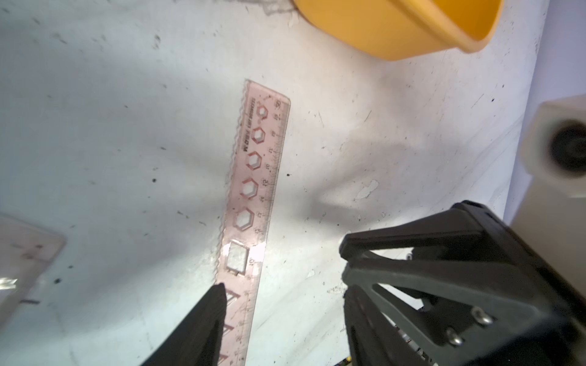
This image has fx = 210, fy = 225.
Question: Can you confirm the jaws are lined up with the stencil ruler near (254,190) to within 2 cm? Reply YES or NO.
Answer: NO

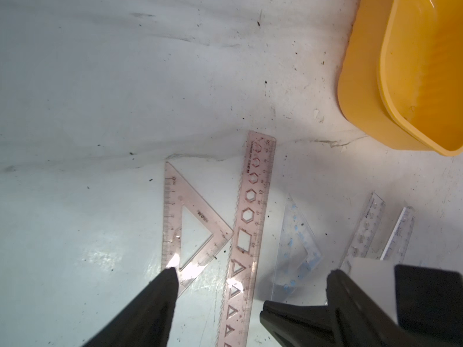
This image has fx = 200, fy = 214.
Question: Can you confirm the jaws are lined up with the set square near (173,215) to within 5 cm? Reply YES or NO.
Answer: NO

